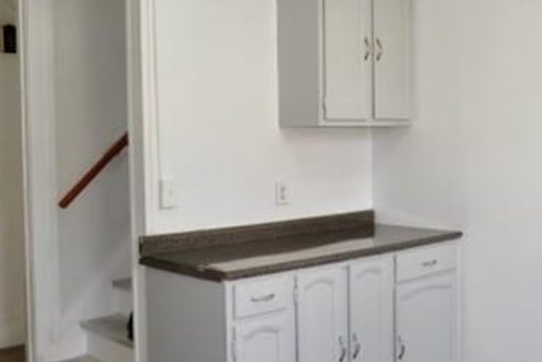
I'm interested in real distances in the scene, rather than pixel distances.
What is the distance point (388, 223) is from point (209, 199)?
109cm

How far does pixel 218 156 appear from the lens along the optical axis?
10.4 ft

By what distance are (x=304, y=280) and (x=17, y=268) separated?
8.82ft

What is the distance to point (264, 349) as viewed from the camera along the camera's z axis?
2.67 meters

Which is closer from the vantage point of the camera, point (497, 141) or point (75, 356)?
point (497, 141)

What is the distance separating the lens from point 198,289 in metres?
2.70

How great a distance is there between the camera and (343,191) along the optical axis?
12.1ft

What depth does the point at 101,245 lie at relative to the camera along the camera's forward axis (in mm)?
4018

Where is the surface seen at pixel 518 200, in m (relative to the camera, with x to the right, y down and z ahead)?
(1.14, 0.09, 3.09)

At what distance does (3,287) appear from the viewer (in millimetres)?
4678

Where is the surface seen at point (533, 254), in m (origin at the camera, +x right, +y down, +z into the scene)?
(1.19, 0.34, 3.04)

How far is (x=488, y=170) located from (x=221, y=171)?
1.26 metres

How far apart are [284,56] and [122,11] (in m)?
1.03

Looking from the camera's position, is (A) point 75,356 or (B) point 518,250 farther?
(A) point 75,356

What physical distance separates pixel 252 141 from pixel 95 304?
1433mm

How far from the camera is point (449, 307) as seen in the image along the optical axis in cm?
332

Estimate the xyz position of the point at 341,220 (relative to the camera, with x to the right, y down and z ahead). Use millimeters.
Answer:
(376, 207, 3644)

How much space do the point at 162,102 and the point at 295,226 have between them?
0.93m

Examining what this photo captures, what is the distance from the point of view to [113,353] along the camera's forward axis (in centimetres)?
365

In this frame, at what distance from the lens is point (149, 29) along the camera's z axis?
295 centimetres

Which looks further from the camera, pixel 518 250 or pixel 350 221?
pixel 350 221
